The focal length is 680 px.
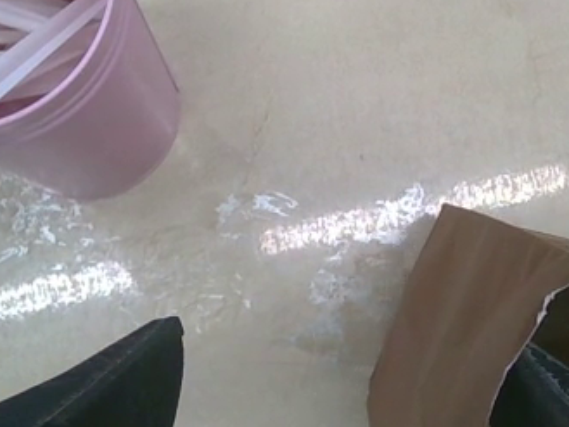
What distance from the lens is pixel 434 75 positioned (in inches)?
15.73

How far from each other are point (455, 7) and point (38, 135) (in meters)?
0.263

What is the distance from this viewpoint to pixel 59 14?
0.313 metres

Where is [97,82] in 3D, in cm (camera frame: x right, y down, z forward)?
(-6.7, -4.8, 25.6)

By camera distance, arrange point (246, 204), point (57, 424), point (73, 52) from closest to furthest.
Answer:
1. point (57, 424)
2. point (73, 52)
3. point (246, 204)

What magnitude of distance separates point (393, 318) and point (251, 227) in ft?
0.316

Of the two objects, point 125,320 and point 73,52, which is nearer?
point 73,52

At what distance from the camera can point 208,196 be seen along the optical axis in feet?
1.282

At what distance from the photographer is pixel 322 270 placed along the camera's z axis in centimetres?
38.6

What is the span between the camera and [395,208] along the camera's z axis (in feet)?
1.280

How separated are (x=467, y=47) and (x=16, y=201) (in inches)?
10.81

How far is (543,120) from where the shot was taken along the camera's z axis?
396 millimetres

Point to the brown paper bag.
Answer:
(448, 384)

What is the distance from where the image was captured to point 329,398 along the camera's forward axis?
14.86 inches

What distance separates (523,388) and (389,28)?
0.325 m

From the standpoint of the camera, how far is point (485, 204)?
0.391 meters

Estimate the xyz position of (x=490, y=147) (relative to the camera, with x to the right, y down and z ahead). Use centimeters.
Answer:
(12.4, -4.0, 39.4)

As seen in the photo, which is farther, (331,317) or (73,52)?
(331,317)
